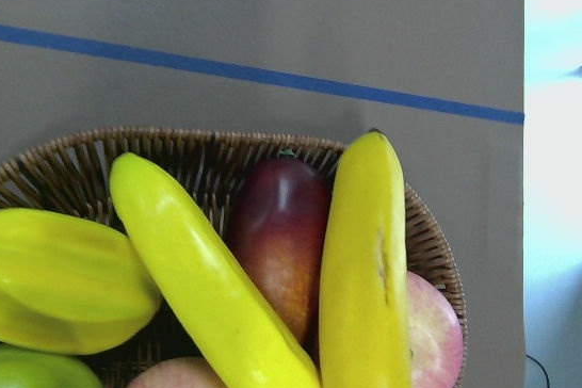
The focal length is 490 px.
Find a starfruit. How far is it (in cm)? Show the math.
Position in the image: (45, 277)
Edges: (38, 349), (67, 215)
Apparent size = sqrt((67 - 38)**2 + (349 - 215)**2) = 137 px
Actual size ~ 5.7 cm
Distance from the camera = focal length * actual size / apparent size = 490 * 5.7 / 137 = 20.4 cm
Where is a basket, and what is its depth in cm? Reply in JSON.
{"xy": [55, 166], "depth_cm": 24.9}
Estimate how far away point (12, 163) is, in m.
0.237
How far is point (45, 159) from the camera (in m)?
0.245
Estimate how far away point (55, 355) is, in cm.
21.6
